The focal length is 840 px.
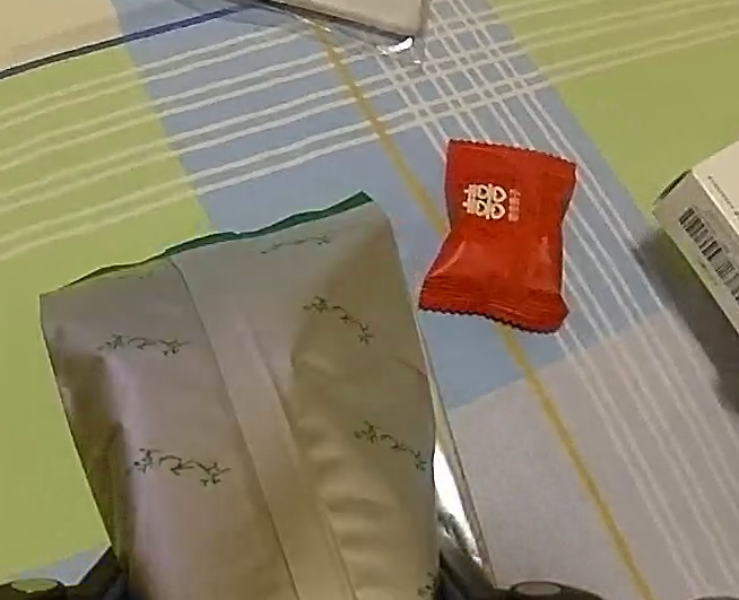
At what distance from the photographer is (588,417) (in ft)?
0.86

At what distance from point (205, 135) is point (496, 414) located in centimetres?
13.4

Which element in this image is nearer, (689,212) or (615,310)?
(689,212)

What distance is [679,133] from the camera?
323mm

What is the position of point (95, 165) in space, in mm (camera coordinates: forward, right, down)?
(268, -90, -46)

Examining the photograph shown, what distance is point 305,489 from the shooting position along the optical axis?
11.9 cm

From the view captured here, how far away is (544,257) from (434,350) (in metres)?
0.05

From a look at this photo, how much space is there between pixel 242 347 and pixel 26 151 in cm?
18.2

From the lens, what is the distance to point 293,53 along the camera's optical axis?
30.3cm

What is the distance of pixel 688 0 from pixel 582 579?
0.27 metres

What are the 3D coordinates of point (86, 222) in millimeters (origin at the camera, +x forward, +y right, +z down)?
(258, -90, -26)

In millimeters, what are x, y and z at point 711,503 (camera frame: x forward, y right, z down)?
(256, 114, 65)

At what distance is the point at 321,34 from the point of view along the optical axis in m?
0.31

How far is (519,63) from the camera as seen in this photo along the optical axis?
322 mm

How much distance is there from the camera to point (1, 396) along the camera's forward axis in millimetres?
229

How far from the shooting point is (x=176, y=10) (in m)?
0.30

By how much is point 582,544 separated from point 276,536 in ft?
0.51

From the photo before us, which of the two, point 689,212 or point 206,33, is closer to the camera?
point 689,212

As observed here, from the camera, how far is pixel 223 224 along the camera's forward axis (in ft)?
0.88

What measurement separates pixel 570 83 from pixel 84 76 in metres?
0.19
